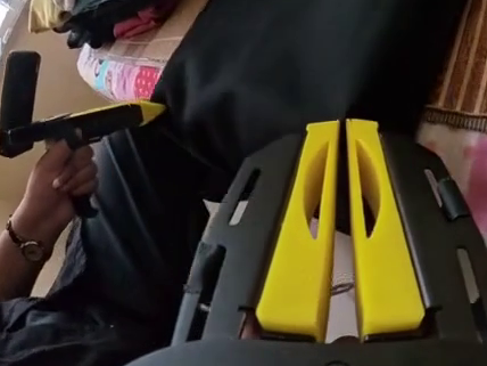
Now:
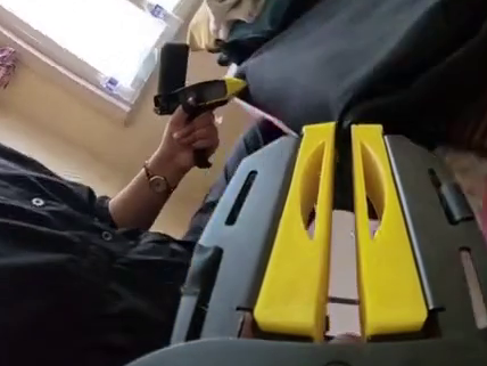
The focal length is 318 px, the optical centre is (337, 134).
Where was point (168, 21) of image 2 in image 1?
[11, 2]
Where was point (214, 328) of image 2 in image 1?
on the gripper
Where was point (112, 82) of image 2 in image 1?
out of view
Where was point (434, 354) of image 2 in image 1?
on the gripper
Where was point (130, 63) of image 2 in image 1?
out of view
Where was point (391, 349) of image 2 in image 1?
on the gripper
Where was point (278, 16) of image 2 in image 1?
out of view
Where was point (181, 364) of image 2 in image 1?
on the gripper
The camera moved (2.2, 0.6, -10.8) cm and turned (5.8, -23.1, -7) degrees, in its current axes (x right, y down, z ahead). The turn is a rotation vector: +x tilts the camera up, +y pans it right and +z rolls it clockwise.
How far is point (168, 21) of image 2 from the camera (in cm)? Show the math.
Match in image 1: (11, 2)
Lens distortion: too large to triangulate
Depth ≈ 158.5 cm
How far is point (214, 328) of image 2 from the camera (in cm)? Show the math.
Match in image 1: it moves with the camera, so can't triangulate
Depth ≈ 5.6 cm
